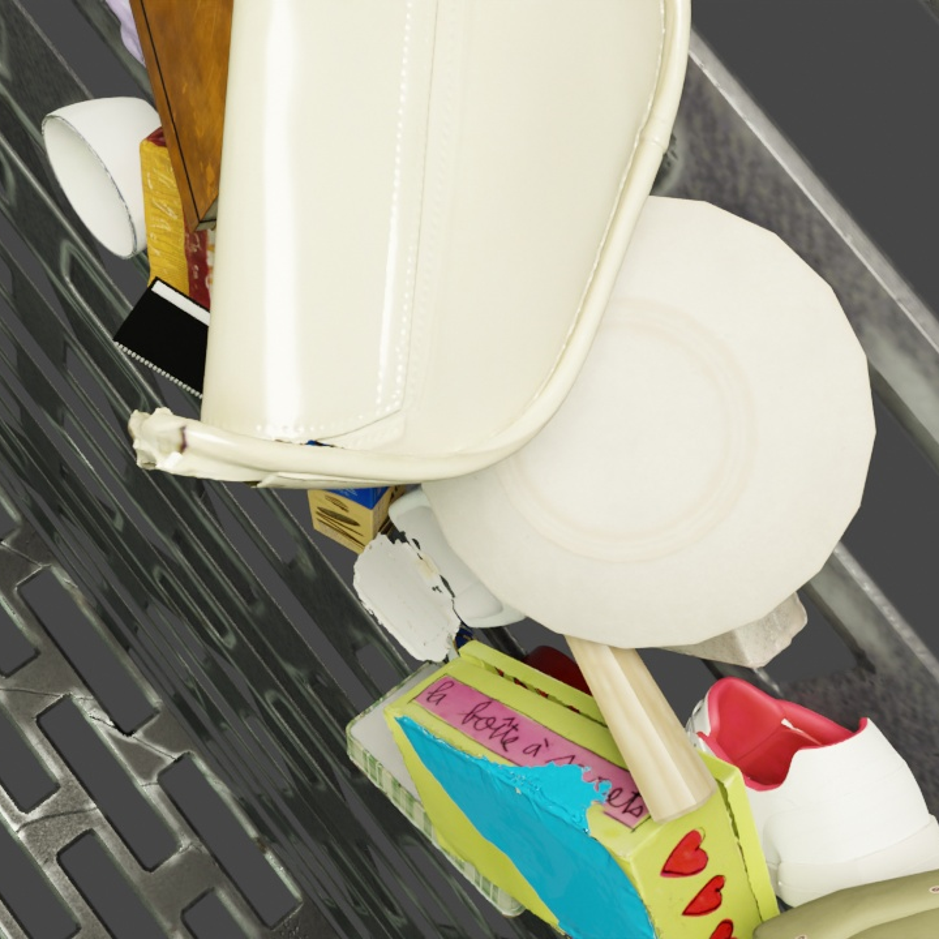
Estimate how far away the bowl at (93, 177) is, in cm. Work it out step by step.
Edge pixels: (120, 97), (121, 257)
Physical size ≈ 11.9 cm
Size in pixels = √((121 − 120)² + (257 − 97)²) = 160 px
Focal length ≈ 1200 px
Depth = focal length × physical size ÷ size in pixels = 1200 × 11.9 ÷ 160 = 89.2 cm
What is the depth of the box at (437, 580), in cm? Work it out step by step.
Edge pixels: (403, 494), (508, 625)
Physical size ≈ 10.8 cm
Size in pixels = √((508 − 403)² + (625 − 494)²) = 168 px
Depth = focal length × physical size ÷ size in pixels = 1200 × 10.8 ÷ 168 = 77.1 cm
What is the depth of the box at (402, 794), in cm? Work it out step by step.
Edge pixels: (426, 662), (514, 917)
Physical size ≈ 22.3 cm
Size in pixels = √((514 − 426)² + (917 − 662)²) = 270 px
Depth = focal length × physical size ÷ size in pixels = 1200 × 22.3 ÷ 270 = 99.1 cm
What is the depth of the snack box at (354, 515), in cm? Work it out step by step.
Edge pixels: (307, 493), (403, 493)
Physical size ≈ 6.5 cm
Size in pixels = 403 − 307 = 96 px
Depth = focal length × physical size ÷ size in pixels = 1200 × 6.5 ÷ 96 = 81.2 cm
